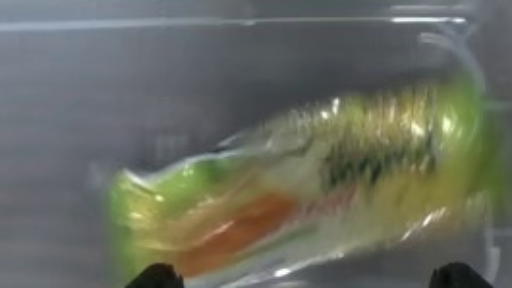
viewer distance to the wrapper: 8.5 in
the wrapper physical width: 2.1 in
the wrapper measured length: 5.5 in
